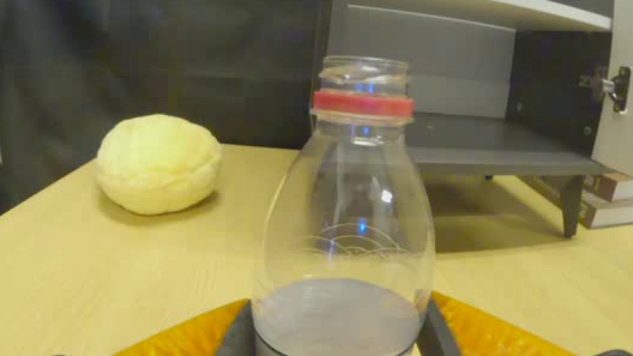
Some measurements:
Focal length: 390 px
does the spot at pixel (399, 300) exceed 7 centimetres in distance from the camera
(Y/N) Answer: Y
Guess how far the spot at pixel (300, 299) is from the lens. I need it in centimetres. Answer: About 11.3 centimetres.
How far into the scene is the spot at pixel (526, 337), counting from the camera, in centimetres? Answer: Estimated at 10.5 centimetres.
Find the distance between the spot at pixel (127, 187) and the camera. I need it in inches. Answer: Close to 17.4 inches.
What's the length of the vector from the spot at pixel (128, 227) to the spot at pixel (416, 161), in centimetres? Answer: Around 36.2 centimetres.
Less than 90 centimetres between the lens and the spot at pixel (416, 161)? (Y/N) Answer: Y
